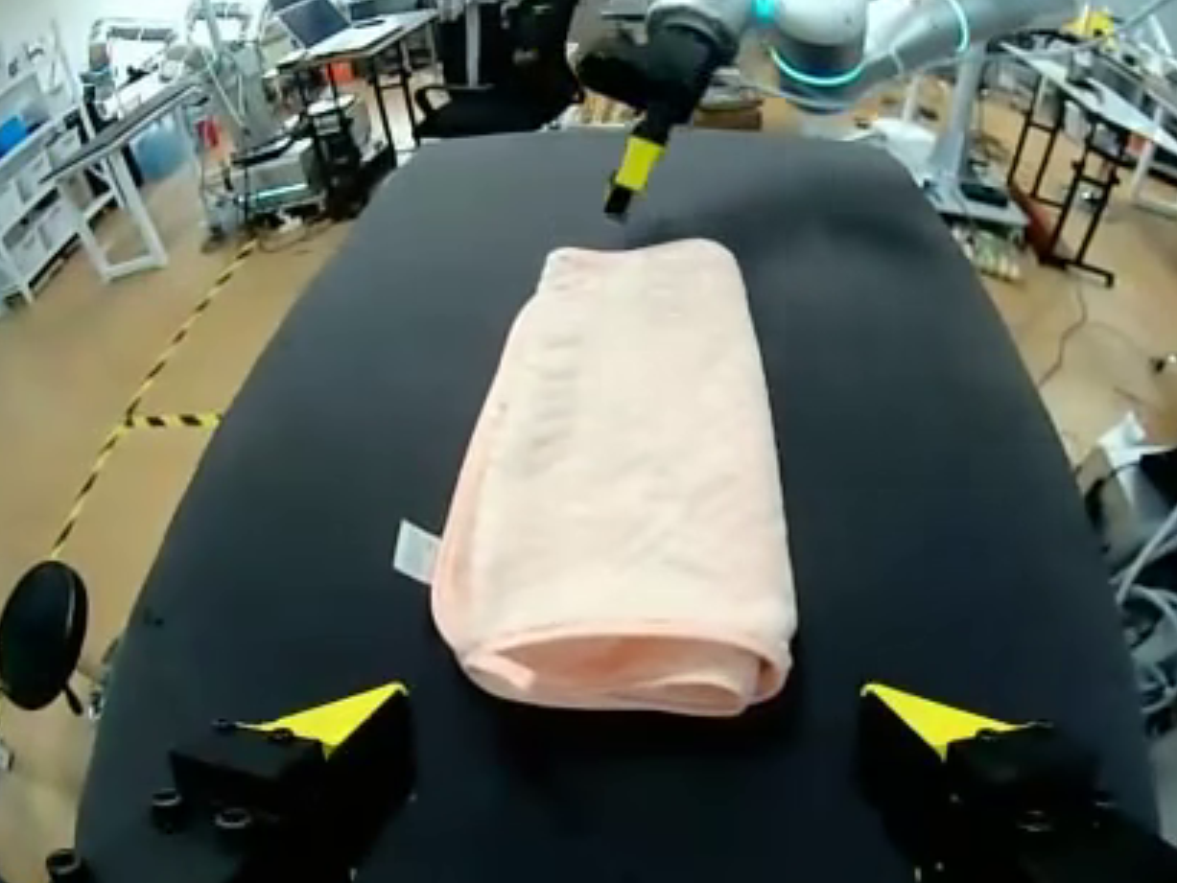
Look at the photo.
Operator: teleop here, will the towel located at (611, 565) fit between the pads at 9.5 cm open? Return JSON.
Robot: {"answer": false}
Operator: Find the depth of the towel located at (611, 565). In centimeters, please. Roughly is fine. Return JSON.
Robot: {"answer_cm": 29}
